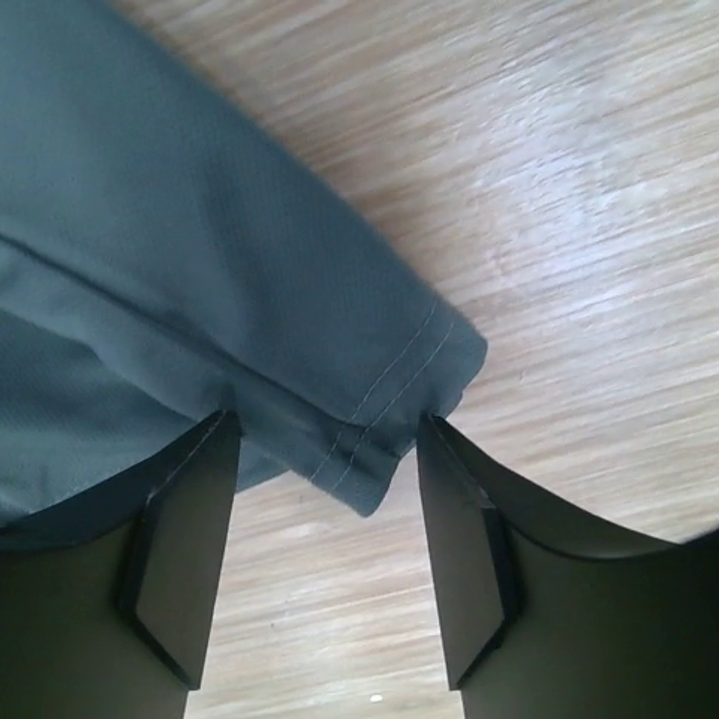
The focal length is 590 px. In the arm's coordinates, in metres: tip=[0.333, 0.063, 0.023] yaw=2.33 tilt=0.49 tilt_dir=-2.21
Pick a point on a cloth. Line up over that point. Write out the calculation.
Cloth: at (98, 265)
Where the gripper would land: (324, 425)
Offset right in the picture ≈ -0.053 m
Offset up in the picture ≈ 0.041 m
Picture right, in the arm's axes = (cos(yaw), sin(yaw)) = (cos(2.33), sin(2.33)) = (-0.688, 0.725)
Picture up, in the arm's axes = (-sin(yaw), cos(yaw)) = (-0.725, -0.688)
Move = offset right · picture right + offset up · picture up = -0.053 · (-0.688, 0.725) + 0.041 · (-0.725, -0.688) = (0.007, -0.067) m
New position = tip + move = (0.333, 0.063) + (0.007, -0.067) = (0.340, -0.004) m
Length of the move = √(0.007² + (-0.067)²) = 0.067 m
Already lined up (within 0.02 m)? 0.067 ≥ 0.02, so no
